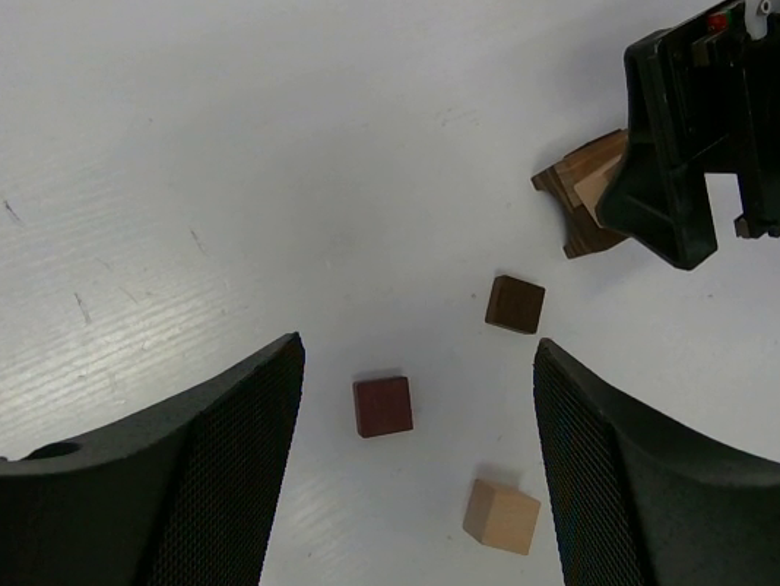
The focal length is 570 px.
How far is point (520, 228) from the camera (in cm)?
36.8
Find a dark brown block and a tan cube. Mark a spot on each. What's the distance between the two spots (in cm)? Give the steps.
Dark brown block: at (383, 399), depth ≈ 31.4 cm
Tan cube: at (500, 522), depth ≈ 31.1 cm
Gap across the image ≈ 9.2 cm
Depth gap = 31.4 − 31.1 = 0.3 cm
Straight-line distance = √(gap across the image² + depth gap²) = √(9.2² + 0.3²) = 9.2 cm
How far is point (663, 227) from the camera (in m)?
0.270
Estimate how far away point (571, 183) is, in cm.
33.8
